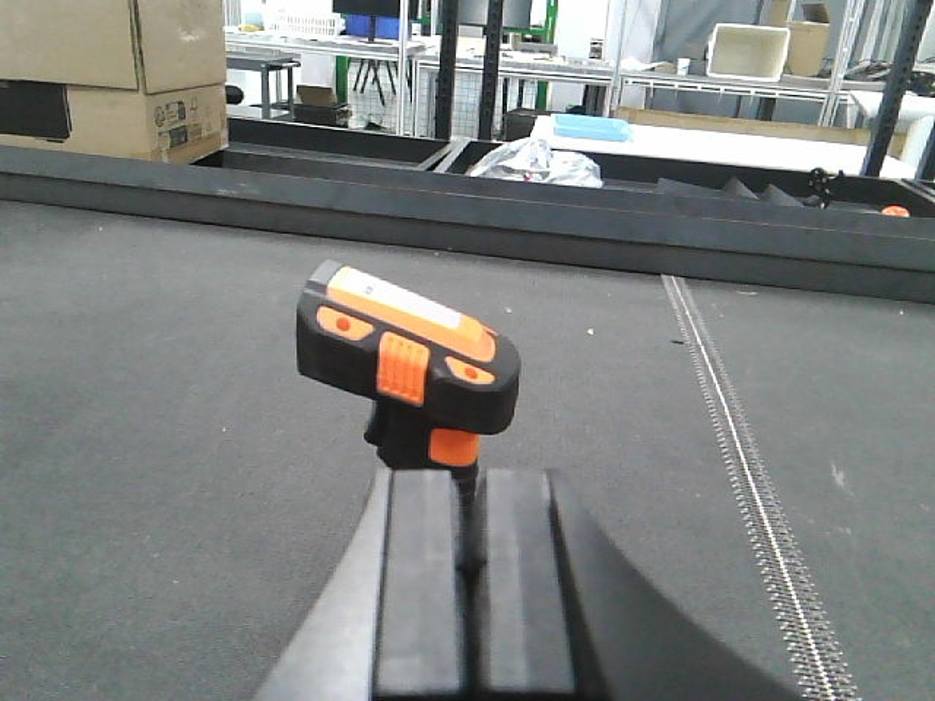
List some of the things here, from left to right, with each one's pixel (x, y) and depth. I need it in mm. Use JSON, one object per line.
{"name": "cardboard box", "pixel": [145, 79], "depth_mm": 980}
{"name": "clear plastic bag", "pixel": [525, 159], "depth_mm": 1690}
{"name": "blue plastic package", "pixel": [574, 126], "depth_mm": 2264}

